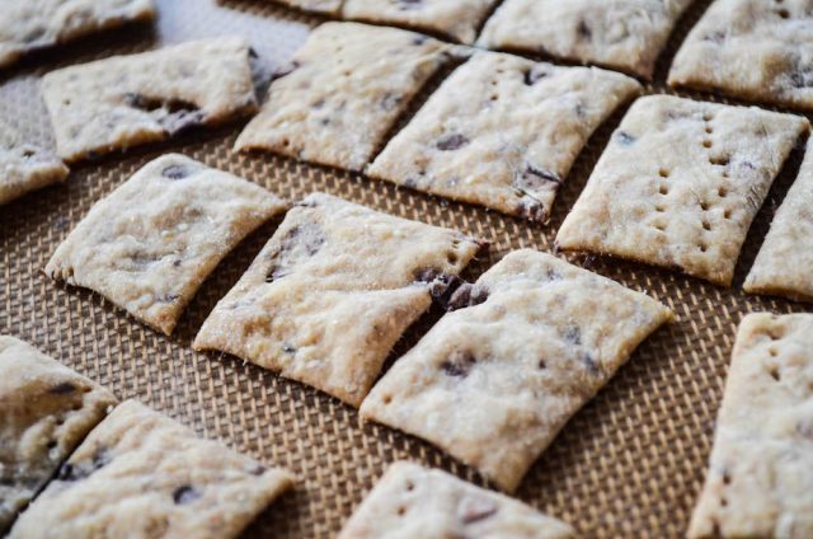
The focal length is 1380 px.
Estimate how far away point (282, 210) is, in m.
0.28
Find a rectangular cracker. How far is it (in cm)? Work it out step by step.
Position in the image: (513, 361)
Endpoints: (402, 430), (630, 290)
Size in the image = √((630 - 402)² + (430 - 290)²) = 268 px
Actual size ≈ 4.8 cm
Distance from the camera = focal length × actual size / size in the image = 1380 × 4.8 / 268 = 24.7 cm
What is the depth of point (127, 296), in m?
0.27
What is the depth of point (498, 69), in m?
0.30
